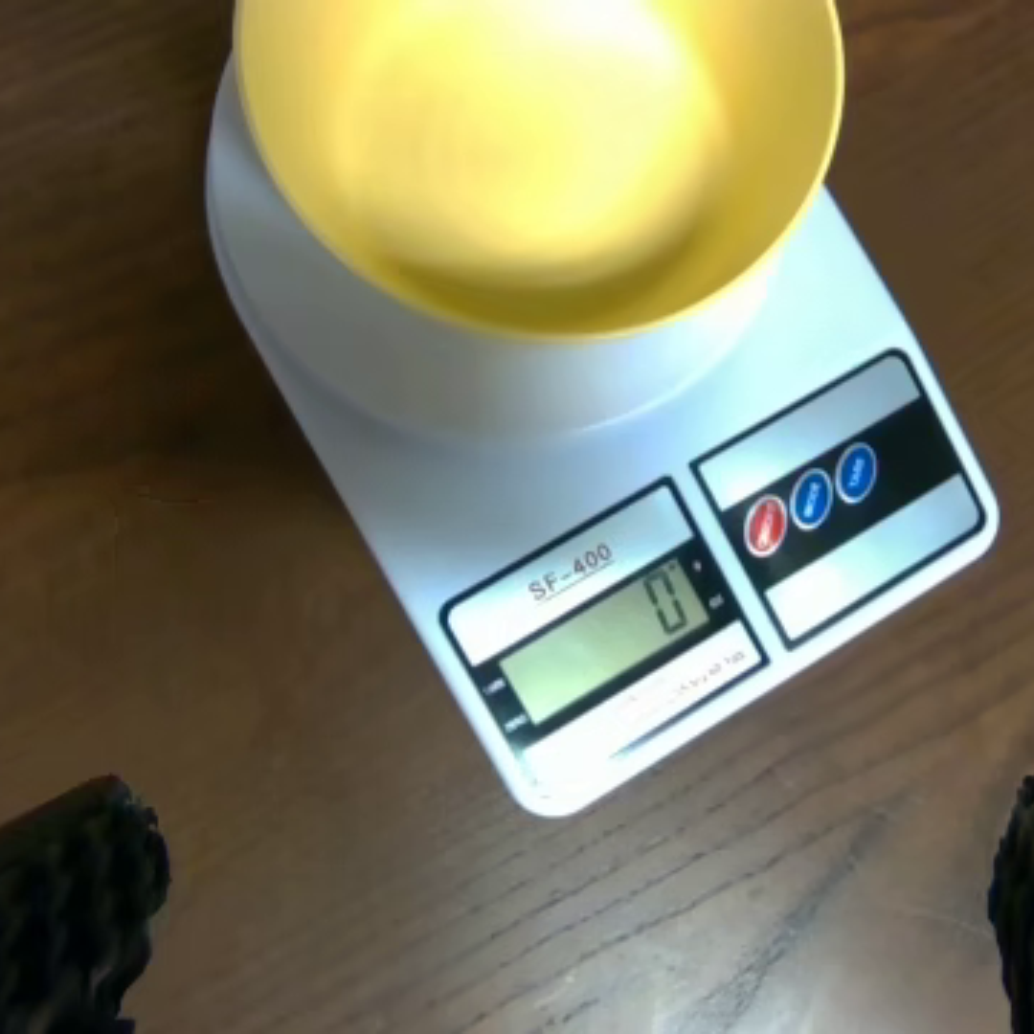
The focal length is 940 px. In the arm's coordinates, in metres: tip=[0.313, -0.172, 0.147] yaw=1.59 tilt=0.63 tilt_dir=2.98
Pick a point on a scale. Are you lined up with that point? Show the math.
Scale: pixel (662, 504)
Spot straight below the gripper: (514, 742)
Offset right in the picture ≈ 0.035 m
Offset up in the picture ≈ 0.059 m
Picture right, in the arm's axes = (cos(yaw), sin(yaw)) = (cos(1.59), sin(1.59)) = (-0.019, 1.000)
Picture up, in the arm's axes = (-sin(yaw), cos(yaw)) = (-1.000, -0.019)
Move = offset right · picture right + offset up · picture up = 0.035 · (-0.019, 1.000) + 0.059 · (-1.000, -0.019) = (-0.060, 0.034) m
Goal = tip + move = (0.313, -0.172) + (-0.060, 0.034) = (0.253, -0.138) m
Length of the move = √((-0.060)² + 0.034²) = 0.069 m
Lined up (within 0.02 m)? 0.069 ≥ 0.02, so no
